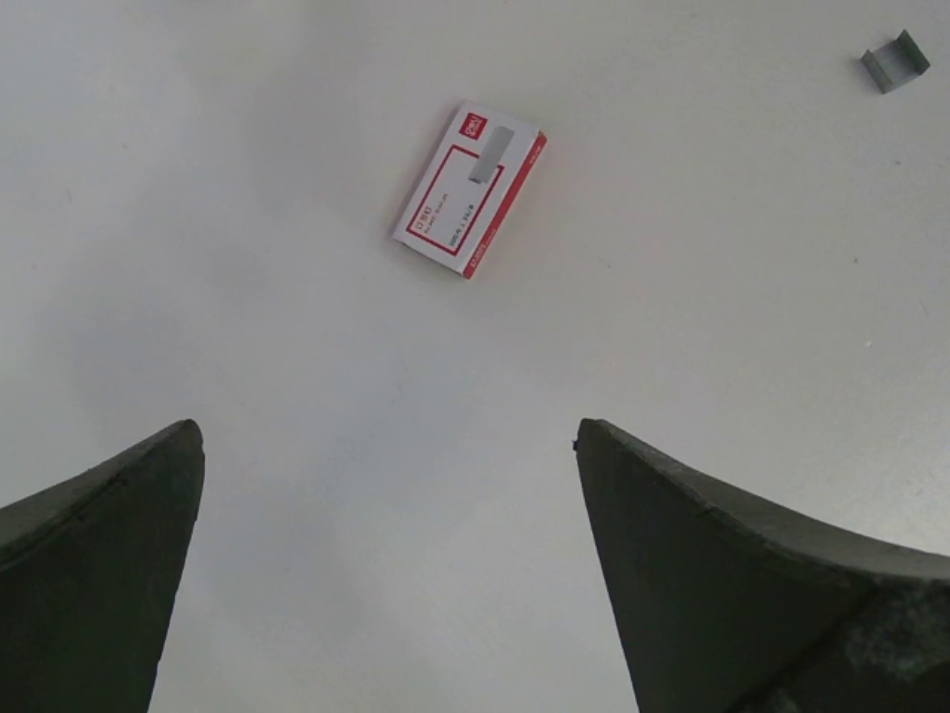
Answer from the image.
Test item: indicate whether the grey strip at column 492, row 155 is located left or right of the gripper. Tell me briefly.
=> Right for the grey strip at column 492, row 155.
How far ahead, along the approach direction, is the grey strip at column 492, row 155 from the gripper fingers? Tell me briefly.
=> Roughly 164 mm.
